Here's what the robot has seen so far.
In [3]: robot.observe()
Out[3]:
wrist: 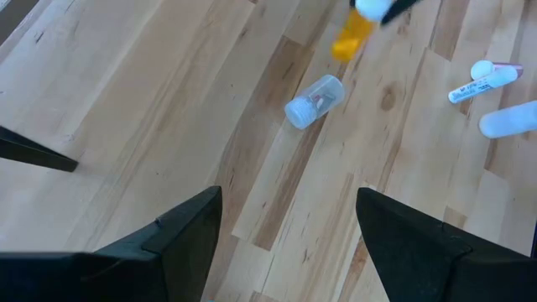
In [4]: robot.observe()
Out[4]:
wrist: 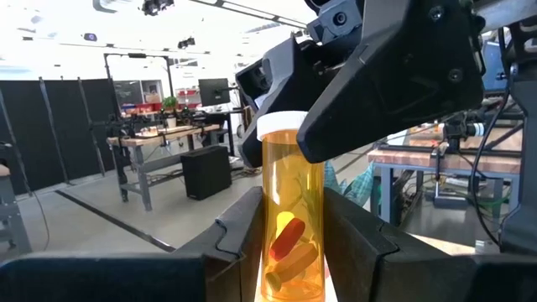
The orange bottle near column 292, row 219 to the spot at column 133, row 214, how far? I get 352 cm.
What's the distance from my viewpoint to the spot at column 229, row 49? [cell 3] Its depth is about 31 cm.
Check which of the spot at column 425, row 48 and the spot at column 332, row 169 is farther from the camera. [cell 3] The spot at column 425, row 48, I'd say.
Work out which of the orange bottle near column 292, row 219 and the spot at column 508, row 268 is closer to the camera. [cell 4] The spot at column 508, row 268, it seems.
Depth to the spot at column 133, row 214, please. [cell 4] Roughly 315 cm from the viewpoint.
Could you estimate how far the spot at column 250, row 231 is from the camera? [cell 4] That's 7 cm.
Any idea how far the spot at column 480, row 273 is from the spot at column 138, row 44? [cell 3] Looks like 33 cm.
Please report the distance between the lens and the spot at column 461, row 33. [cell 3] I'd estimate 38 cm.
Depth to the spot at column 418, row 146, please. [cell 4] It's roughly 163 cm from the lens.
